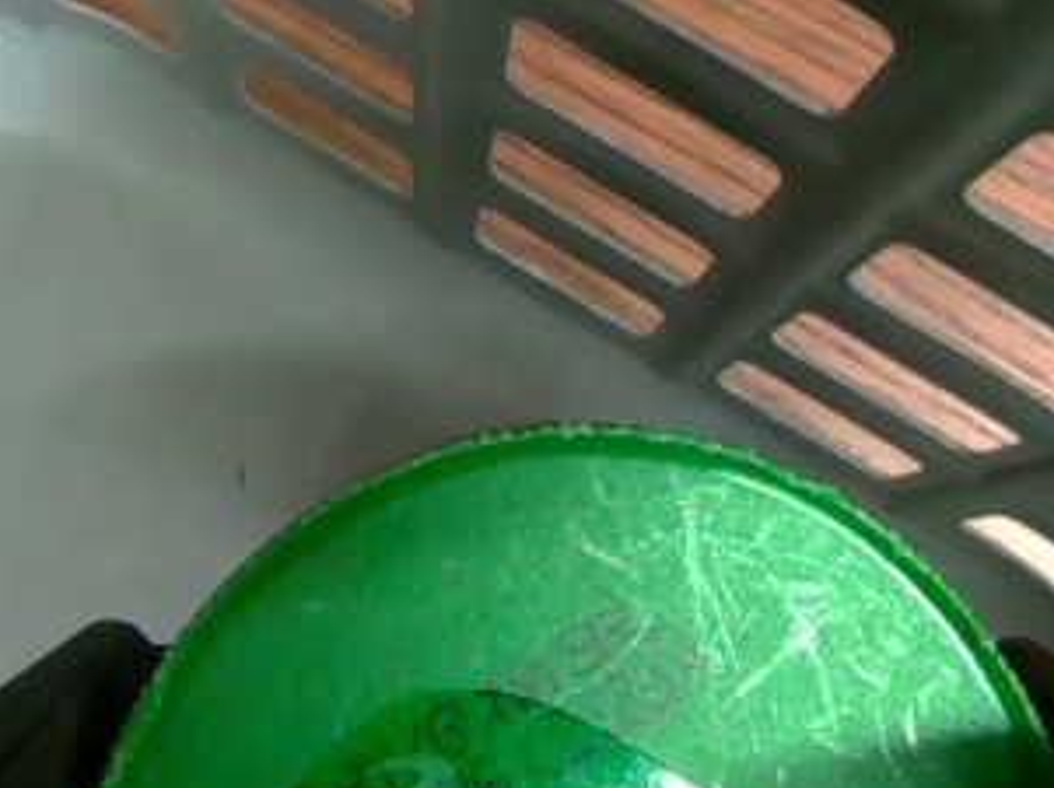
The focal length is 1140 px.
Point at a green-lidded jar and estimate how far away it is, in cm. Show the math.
Position in the image: (579, 688)
Edges: (159, 674), (1006, 674)
Span in the image = 1006 - 159 = 847 px
True span ≈ 5.3 cm
Depth = focal length × true span / span in the image = 1140 × 5.3 / 847 = 7.1 cm
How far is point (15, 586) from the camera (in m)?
0.15
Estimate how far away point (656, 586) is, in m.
0.07
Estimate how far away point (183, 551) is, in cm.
15.5
